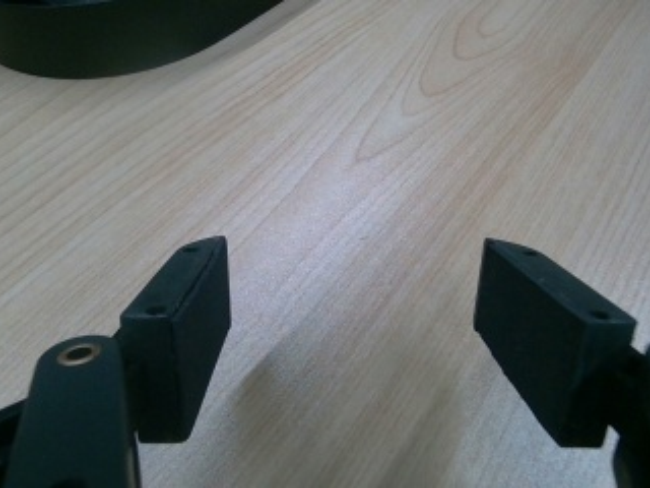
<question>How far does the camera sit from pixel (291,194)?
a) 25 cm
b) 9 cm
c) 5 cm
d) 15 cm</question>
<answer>d</answer>
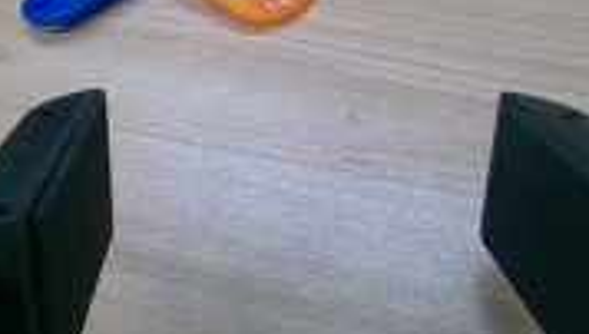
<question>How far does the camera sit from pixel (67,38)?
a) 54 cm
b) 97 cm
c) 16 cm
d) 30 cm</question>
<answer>c</answer>
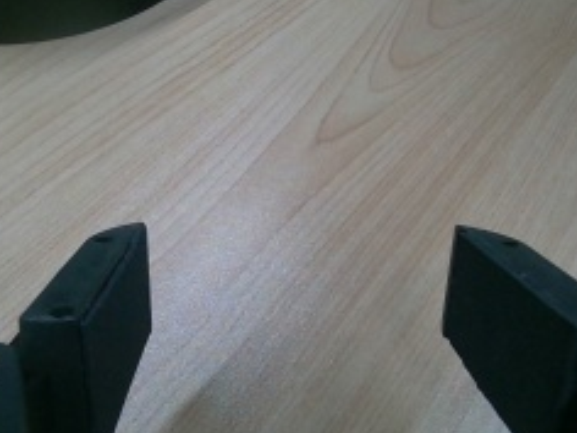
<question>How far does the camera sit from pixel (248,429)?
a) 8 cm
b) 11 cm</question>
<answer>b</answer>
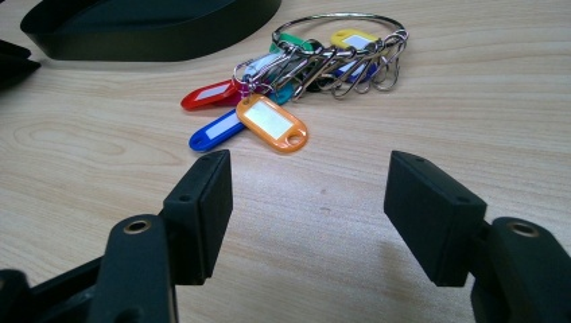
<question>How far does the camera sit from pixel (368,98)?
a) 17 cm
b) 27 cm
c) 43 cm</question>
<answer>a</answer>
